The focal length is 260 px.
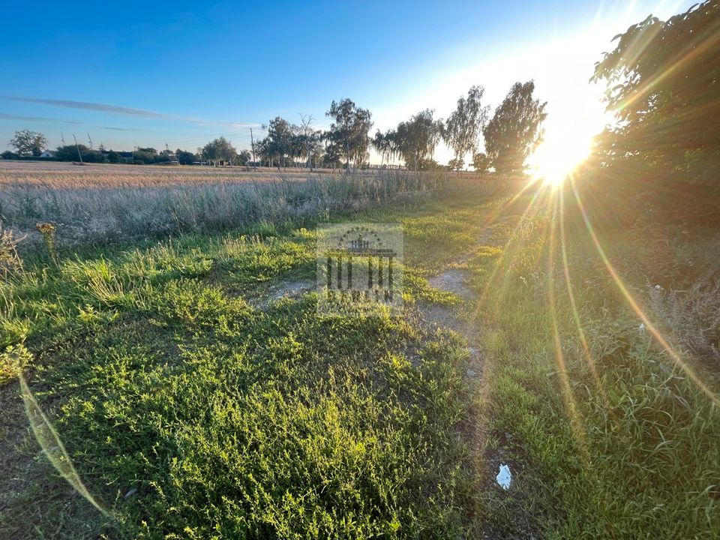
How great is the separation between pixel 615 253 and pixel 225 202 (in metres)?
8.91

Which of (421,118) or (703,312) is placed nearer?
(703,312)

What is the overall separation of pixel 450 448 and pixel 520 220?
8.94 m

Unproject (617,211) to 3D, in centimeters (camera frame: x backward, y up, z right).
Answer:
(-432, 98, 436)

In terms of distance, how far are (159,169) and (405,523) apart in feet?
149

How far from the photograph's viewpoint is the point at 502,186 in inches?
714

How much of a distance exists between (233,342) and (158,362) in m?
0.69

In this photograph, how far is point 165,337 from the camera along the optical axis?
9.61 feet

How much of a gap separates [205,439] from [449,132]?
32607mm

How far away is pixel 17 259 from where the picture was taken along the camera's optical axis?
415cm

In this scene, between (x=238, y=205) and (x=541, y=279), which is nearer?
(x=541, y=279)

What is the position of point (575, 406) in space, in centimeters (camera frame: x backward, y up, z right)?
(-203, -108, 171)

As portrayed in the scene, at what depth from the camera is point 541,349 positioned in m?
2.66

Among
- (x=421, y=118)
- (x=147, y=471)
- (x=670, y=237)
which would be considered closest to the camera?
(x=147, y=471)

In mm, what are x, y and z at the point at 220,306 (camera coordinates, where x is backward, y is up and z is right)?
(-3477, -495, -1893)

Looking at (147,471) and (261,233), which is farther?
(261,233)

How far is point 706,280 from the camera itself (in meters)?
2.65

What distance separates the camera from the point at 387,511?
145 centimetres

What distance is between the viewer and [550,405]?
6.76ft

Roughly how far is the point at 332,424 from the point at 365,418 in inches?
10.4

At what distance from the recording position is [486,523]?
1.44 metres

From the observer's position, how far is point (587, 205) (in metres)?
4.77

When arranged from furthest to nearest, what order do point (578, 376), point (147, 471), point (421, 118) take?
point (421, 118) → point (578, 376) → point (147, 471)
